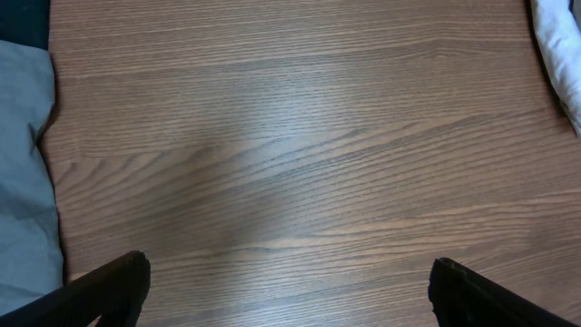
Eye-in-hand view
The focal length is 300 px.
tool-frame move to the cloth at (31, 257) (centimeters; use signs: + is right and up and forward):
(-25.9, -13.8, 14.8)
